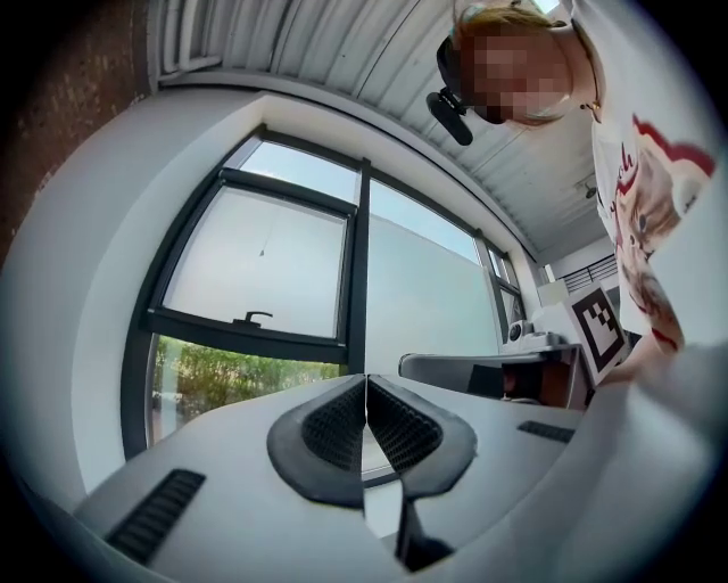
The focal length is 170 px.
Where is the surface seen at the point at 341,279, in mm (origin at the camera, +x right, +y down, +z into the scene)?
(-117, -46, 874)

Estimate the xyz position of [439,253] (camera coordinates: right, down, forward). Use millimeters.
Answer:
(671, -315, 1446)

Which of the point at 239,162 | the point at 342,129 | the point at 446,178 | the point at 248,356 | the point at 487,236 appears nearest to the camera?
the point at 248,356

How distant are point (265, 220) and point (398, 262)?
0.87 m

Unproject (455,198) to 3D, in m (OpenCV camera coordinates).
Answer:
(0.996, -0.985, 1.626)

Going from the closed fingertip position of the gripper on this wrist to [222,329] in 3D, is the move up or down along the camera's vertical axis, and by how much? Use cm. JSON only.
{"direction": "down", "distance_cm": 10.7}

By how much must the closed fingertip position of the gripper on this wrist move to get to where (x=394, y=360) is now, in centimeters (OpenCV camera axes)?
(15.4, 34.2, 78.4)

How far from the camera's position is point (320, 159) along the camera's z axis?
1.22 metres

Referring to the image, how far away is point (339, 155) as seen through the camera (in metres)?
1.29

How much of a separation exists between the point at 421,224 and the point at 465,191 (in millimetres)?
718

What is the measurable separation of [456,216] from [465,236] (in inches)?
10.31

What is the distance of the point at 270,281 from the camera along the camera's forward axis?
0.73 m

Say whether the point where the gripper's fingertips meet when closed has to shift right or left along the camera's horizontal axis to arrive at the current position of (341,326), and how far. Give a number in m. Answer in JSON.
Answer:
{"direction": "left", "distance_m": 0.112}

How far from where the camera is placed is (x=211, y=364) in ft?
1.80

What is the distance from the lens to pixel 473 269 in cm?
166.6

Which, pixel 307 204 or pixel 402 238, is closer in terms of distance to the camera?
pixel 307 204

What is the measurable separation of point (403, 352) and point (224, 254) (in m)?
1.06

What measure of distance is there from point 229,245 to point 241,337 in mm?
455

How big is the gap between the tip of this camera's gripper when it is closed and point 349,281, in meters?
0.75

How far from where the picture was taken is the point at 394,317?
0.99 metres

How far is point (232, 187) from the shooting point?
0.77 metres

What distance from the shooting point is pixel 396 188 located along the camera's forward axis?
147.4cm

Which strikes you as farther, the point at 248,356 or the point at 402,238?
the point at 402,238

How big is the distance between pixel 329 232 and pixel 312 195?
0.26m

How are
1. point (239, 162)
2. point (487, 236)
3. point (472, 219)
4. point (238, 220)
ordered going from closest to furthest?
1. point (238, 220)
2. point (239, 162)
3. point (472, 219)
4. point (487, 236)

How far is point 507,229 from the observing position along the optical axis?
1963 mm
